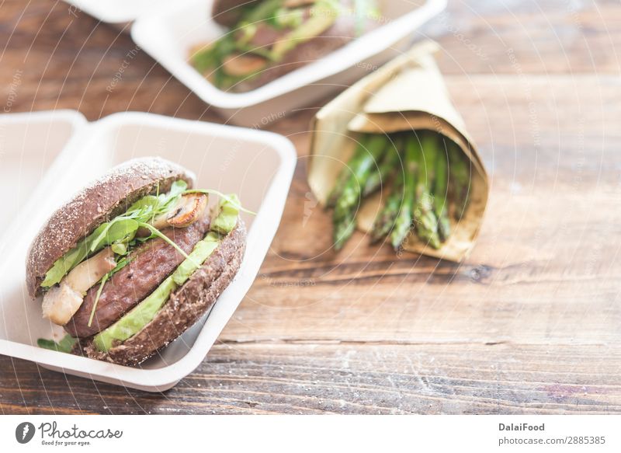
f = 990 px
Need depth of the avocado slice near [172, 280] from the camera. (in cm) Roughly is fine. Use a full sentence.
Measured from the camera, the avocado slice near [172, 280] is 49 cm away.
Say the depth of the burger near [134, 260]. (in cm) Roughly is fine. Use a full sentence.
The camera is separated from the burger near [134, 260] by 49 cm.
What's nearer the camera in this picture, the bottom bun near [178, 305] or the bundle of asparagus near [409, 186]? Use a full sentence.
Weighing the bottom bun near [178, 305] against the bundle of asparagus near [409, 186] for camera distance, the nearer is the bottom bun.
The dark brown bread roll near [97, 210] is how far from the camera in cm? Roughly is fine. Use a full sentence.
The estimated depth of the dark brown bread roll near [97, 210] from the camera is 48 cm.
